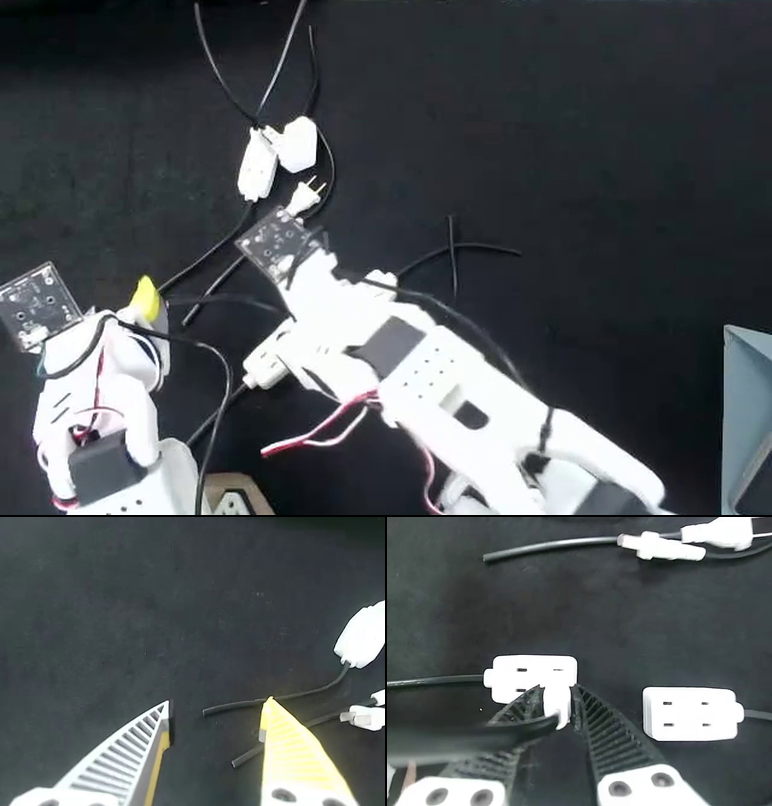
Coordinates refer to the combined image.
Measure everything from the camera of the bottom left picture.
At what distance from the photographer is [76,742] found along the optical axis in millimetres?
186

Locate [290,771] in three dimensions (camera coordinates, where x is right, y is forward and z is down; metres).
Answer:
(0.029, 0.087, 0.033)

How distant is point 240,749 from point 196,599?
12.8 cm

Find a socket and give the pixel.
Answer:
(364,635)

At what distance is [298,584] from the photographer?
0.272 meters

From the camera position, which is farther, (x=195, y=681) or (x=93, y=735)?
(x=195, y=681)

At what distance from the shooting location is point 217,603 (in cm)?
24.9

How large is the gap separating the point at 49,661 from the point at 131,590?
0.288 ft

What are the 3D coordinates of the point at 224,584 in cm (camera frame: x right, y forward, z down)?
(2.9, 26.0, -7.0)

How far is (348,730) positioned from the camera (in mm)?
216

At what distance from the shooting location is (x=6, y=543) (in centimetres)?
24.6

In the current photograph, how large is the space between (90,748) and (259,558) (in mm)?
223

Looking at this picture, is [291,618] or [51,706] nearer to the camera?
[51,706]

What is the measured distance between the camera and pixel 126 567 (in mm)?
253

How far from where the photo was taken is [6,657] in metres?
0.204

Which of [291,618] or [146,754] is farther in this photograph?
[291,618]

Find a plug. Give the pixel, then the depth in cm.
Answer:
[371, 717], 20.5 cm

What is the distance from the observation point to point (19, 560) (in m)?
0.241

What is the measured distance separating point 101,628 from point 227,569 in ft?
0.423
